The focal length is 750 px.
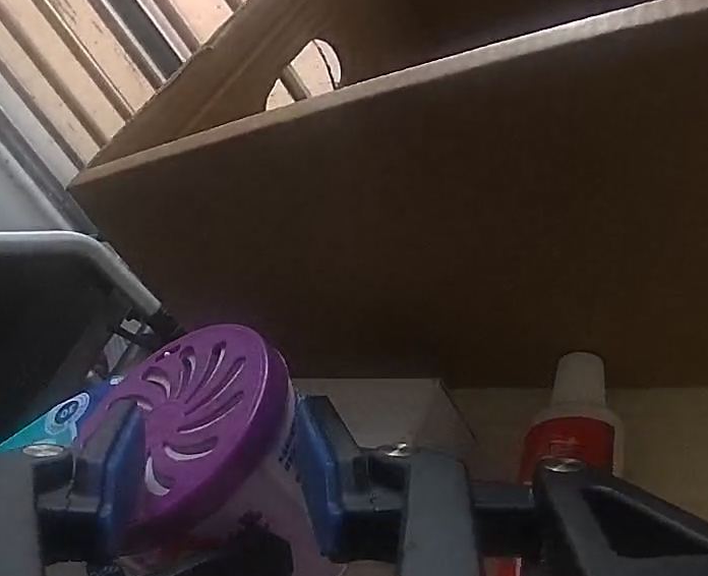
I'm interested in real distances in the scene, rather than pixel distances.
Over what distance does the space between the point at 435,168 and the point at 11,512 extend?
136mm

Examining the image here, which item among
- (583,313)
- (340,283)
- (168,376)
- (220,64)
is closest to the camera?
(168,376)

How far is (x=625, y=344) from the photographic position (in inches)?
8.01

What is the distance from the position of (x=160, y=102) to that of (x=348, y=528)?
0.824ft

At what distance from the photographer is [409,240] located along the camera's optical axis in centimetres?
20.9

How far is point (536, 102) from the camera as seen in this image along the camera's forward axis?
15.8 centimetres

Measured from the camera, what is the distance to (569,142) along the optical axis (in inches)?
6.35

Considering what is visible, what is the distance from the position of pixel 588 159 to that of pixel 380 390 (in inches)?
3.73

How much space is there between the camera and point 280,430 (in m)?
0.124

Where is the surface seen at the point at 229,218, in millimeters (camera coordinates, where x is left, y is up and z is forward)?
(39, 22, 237)

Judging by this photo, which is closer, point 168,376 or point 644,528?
point 644,528

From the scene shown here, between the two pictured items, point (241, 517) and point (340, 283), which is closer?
point (241, 517)

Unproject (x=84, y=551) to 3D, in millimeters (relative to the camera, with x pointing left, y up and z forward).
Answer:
(32, -33, 86)

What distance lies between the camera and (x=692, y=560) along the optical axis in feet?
0.231

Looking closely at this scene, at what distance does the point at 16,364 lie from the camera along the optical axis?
0.516 meters

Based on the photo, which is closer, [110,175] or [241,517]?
[241,517]

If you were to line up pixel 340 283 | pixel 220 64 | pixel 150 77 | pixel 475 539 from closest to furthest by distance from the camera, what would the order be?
pixel 475 539
pixel 340 283
pixel 220 64
pixel 150 77

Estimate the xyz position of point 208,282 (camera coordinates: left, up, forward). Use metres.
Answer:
(0.052, 0.002, 0.269)

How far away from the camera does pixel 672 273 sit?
0.579 ft

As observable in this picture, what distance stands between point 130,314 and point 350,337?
377mm

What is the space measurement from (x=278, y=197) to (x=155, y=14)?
90.1cm

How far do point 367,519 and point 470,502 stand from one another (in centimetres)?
1.5

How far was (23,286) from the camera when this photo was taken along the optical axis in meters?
0.523
